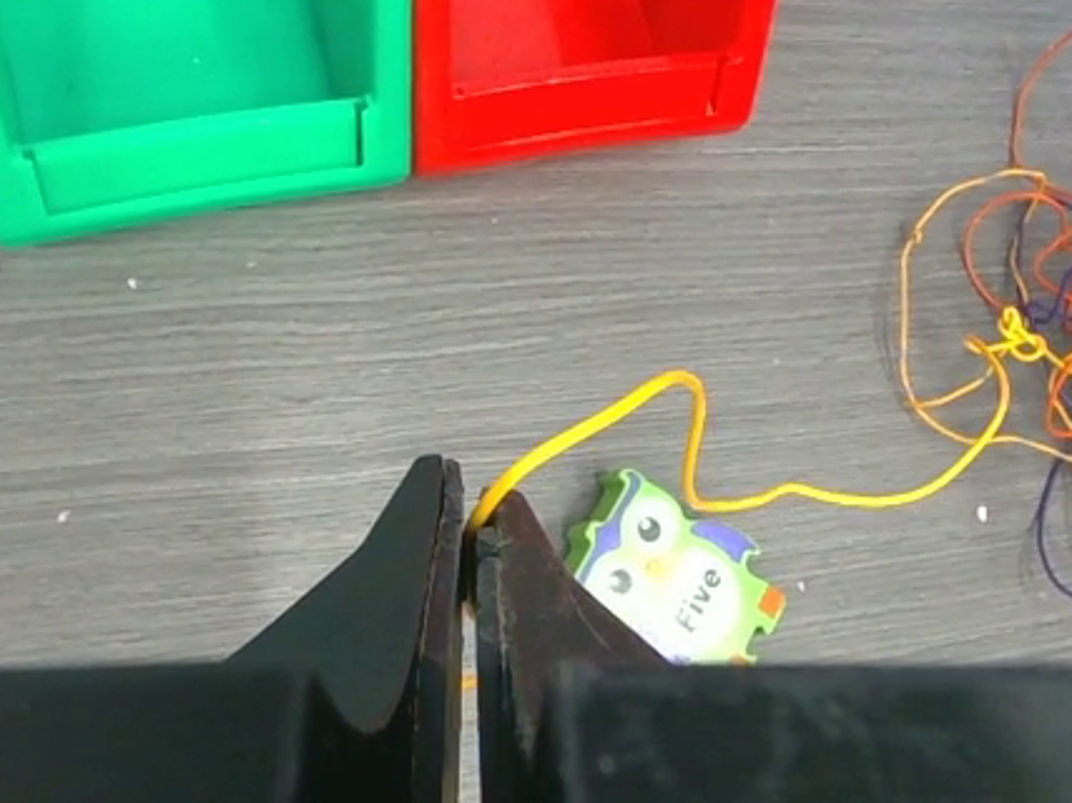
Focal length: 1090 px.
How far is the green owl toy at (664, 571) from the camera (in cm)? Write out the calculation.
Real size ~ 6.9 cm
Edge pixels: (582, 522), (765, 632)
Size in pixels = sqrt((765 - 582)**2 + (632 - 522)**2) = 214 px
Distance = focal length * real size / size in pixels = 1090 * 6.9 / 214 = 35.1 cm
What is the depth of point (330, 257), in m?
0.35
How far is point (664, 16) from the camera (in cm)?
38.7
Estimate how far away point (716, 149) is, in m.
0.40
